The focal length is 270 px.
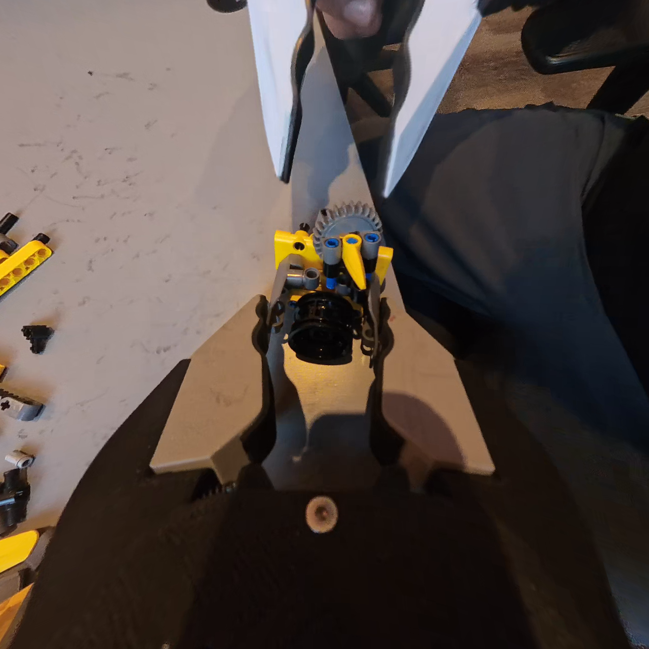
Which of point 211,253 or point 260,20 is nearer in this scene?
point 260,20

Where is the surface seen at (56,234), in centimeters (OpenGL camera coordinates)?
(-16.4, 5.5, -16.7)

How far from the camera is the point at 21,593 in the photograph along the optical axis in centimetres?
10.3

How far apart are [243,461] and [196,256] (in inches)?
5.23

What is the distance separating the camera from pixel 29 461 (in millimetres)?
134

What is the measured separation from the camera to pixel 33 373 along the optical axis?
0.147 meters

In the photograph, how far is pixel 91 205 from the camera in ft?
0.561

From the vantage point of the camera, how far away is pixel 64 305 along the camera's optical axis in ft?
0.511

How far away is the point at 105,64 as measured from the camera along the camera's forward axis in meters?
0.199

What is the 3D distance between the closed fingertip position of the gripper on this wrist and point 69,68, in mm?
256

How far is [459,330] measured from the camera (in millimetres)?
370

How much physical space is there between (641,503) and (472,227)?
254 mm

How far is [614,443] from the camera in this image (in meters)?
0.214

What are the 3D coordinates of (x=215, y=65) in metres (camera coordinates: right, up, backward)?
(-0.079, 0.188, -0.198)

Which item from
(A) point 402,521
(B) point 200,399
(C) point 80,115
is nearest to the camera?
(A) point 402,521

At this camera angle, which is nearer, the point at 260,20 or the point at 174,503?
the point at 174,503

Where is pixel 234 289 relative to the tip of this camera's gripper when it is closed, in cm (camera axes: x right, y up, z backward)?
(-5.2, 0.5, -0.5)

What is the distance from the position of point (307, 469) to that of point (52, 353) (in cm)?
15.2

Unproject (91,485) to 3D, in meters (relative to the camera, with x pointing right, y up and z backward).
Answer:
(-0.049, -0.034, -0.058)

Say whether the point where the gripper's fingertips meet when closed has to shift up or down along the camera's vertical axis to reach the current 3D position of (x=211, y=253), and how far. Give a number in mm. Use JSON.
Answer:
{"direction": "up", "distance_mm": 27}

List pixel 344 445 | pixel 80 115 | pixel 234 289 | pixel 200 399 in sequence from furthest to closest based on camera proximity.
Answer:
1. pixel 80 115
2. pixel 234 289
3. pixel 344 445
4. pixel 200 399

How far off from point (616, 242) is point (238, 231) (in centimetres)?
29.8

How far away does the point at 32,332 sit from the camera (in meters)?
0.144

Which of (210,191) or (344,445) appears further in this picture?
(210,191)

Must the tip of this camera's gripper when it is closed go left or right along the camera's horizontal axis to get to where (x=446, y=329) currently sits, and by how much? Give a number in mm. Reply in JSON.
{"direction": "right", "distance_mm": 171}

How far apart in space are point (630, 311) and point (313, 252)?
264 mm

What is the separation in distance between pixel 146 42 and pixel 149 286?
197mm
